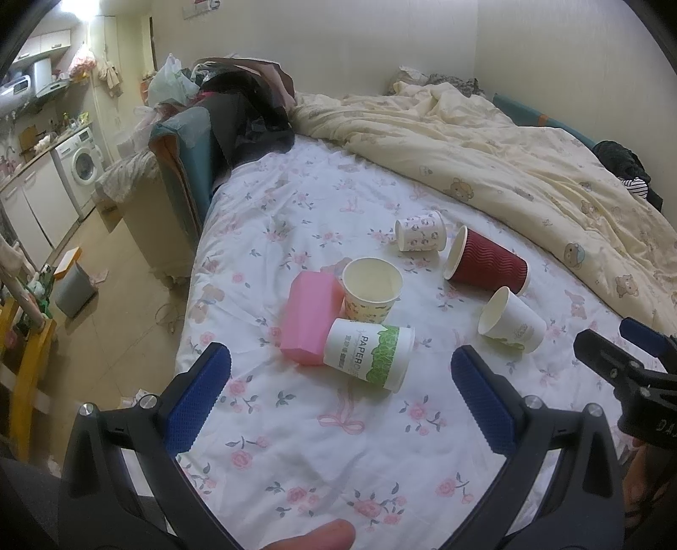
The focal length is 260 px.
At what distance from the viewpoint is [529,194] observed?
0.454 metres

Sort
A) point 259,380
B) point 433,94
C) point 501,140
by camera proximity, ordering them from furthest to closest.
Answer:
point 433,94, point 501,140, point 259,380

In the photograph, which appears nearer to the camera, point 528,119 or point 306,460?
point 306,460

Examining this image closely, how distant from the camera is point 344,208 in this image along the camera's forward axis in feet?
1.654

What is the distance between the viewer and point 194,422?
69mm

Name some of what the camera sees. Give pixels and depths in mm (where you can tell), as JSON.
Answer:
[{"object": "grey bin", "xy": [74, 288]}, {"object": "dark red ribbed cup", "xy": [487, 265], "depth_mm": 329}, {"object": "small patterned cup", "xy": [420, 231], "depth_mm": 392}, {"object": "pink box", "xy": [310, 322], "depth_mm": 267}, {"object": "green-and-white cup", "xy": [369, 354], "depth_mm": 234}, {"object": "white cup", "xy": [510, 322], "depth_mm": 261}]

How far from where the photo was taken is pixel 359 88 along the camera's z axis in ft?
4.122

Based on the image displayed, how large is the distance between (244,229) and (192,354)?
24.6 cm

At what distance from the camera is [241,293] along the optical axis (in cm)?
33.4

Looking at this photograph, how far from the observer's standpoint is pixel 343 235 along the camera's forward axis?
1.470 ft

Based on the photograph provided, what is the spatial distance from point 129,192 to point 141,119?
29.1 cm

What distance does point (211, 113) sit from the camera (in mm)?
494

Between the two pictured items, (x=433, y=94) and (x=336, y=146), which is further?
(x=433, y=94)

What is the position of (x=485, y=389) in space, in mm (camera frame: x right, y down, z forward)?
(52, 42, 75)

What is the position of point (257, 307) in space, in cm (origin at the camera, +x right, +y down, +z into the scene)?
(-10.9, 4.7, 33.0)

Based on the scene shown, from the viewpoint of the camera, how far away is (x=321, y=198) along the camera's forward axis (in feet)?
1.716

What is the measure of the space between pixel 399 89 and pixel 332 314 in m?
1.293

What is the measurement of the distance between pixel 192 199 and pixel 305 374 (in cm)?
40.6
